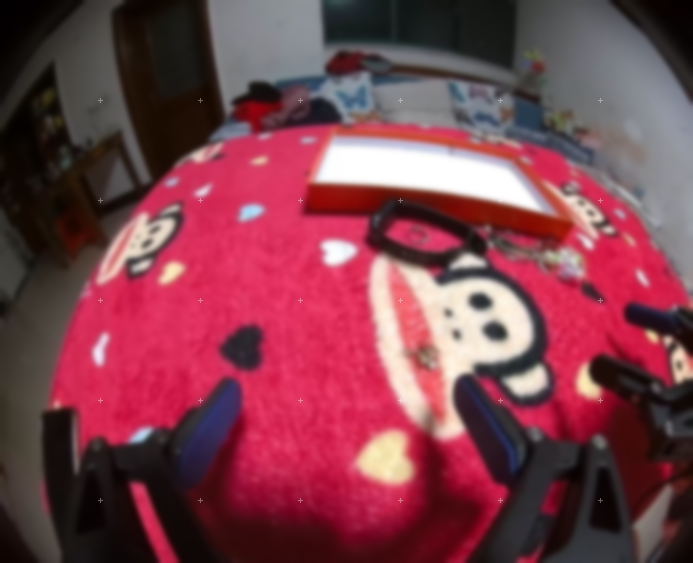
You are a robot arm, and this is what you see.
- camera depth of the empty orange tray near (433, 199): 8.9 inches
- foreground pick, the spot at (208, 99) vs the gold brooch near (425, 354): the gold brooch near (425, 354)
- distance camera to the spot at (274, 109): 45.6 inches
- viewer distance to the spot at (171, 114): 56.9 inches
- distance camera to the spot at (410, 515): 3.9 inches
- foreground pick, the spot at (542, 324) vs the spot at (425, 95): the spot at (542, 324)
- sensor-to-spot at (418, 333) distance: 6.6 inches
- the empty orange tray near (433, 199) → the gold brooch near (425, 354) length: 5.9 inches
